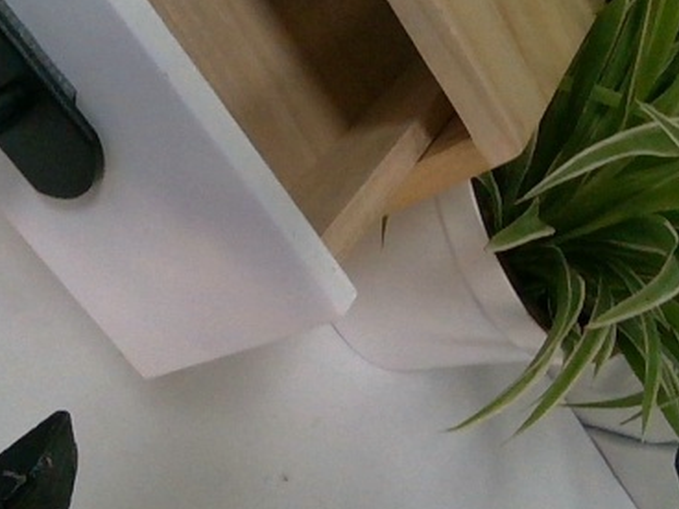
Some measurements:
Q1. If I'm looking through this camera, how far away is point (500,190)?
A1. 0.363 meters

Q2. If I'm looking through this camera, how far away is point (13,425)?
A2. 0.287 meters

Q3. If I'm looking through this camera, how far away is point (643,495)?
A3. 0.642 meters

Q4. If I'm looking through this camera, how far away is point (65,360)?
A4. 0.311 meters

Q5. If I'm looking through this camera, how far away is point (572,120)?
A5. 0.351 meters

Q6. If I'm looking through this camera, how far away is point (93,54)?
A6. 0.144 meters

